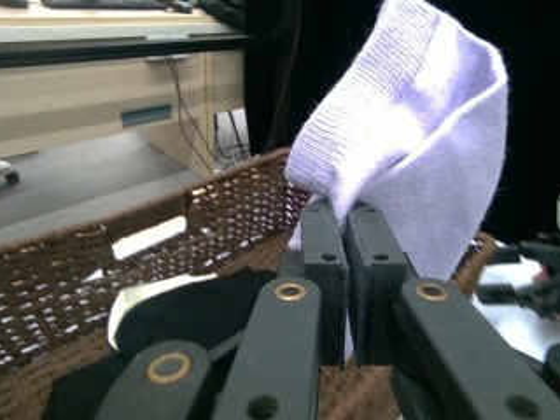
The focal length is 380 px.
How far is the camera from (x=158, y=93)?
158.3 cm

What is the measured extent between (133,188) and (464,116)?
6.088 ft

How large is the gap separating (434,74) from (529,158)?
1144 mm

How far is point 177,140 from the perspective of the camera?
195.0cm

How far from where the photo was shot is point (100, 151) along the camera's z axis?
213.5 cm

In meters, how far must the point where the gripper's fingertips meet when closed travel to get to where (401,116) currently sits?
0.048

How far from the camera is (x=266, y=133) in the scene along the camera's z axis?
1759mm

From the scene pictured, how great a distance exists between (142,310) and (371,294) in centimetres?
32.5

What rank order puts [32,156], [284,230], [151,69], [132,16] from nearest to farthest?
[284,230], [132,16], [151,69], [32,156]

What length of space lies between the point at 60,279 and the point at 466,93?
336 mm

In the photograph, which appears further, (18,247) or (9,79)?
(9,79)

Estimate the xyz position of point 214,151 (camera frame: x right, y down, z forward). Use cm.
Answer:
(-32.2, -29.0, 189.6)

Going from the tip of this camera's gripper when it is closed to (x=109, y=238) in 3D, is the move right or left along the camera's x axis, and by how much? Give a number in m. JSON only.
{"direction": "left", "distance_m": 0.168}

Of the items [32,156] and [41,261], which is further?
[32,156]

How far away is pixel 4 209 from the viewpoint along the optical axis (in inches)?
63.76

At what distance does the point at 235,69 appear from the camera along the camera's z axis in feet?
5.783

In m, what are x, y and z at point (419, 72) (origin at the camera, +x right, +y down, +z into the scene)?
(0.046, -0.046, 0.124)

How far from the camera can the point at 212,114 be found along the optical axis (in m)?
1.782

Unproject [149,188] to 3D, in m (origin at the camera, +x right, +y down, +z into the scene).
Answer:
(-0.614, -0.104, 1.825)

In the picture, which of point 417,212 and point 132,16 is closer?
point 417,212

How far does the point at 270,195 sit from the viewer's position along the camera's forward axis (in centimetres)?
47.7

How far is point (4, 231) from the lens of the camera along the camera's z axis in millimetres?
1495

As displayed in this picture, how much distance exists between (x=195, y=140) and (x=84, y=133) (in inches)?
19.40

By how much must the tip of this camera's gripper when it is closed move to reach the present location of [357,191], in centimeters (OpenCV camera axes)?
(0.9, -1.3, 0.1)

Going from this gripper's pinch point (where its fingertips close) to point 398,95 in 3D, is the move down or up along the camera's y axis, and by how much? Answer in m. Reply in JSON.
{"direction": "up", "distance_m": 0.046}

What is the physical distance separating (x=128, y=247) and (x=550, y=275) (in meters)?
0.430

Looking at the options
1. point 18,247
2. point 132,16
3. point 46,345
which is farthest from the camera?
point 132,16
